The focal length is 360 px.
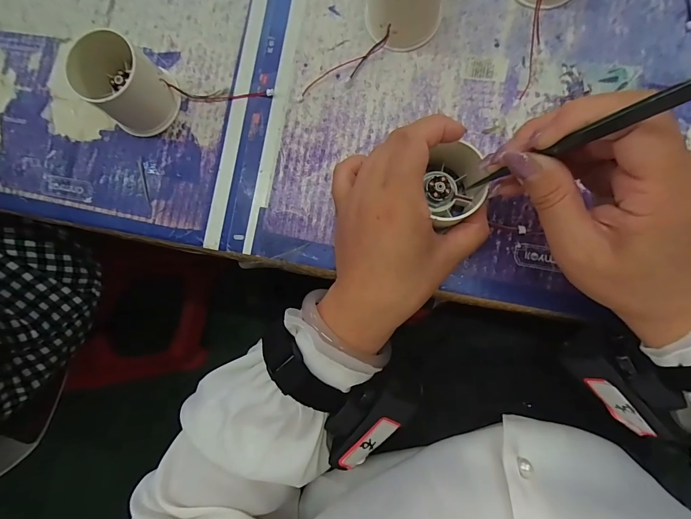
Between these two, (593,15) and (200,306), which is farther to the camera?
(200,306)

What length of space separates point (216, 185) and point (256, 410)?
16.6cm

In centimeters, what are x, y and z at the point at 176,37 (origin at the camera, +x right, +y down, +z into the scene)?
(-13.5, -17.7, 28.6)

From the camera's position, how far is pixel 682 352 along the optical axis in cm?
18.8

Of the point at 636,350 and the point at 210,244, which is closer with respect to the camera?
the point at 636,350

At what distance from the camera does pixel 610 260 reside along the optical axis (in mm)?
167

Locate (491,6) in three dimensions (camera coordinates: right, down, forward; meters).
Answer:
(0.109, -0.187, 0.265)

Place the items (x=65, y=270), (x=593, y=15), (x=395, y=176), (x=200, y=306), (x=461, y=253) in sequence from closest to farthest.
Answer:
1. (x=395, y=176)
2. (x=461, y=253)
3. (x=593, y=15)
4. (x=65, y=270)
5. (x=200, y=306)

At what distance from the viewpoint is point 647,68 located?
0.25 meters

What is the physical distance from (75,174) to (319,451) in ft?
0.93

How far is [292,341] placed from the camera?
233 millimetres

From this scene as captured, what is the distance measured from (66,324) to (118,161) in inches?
11.69

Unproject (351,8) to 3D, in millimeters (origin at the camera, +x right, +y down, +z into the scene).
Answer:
(5, -192, 274)

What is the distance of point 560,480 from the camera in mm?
194

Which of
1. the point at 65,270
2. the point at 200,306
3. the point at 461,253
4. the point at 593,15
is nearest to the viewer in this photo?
the point at 461,253

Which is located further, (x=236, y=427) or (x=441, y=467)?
(x=236, y=427)

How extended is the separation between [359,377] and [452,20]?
26.6 centimetres

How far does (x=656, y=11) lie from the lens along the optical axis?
253 millimetres

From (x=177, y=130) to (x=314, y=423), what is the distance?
24.3cm

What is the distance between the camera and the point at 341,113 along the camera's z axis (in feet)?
0.89

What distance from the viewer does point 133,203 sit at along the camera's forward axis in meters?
0.28

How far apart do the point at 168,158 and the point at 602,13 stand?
338 millimetres

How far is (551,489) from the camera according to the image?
0.627 ft
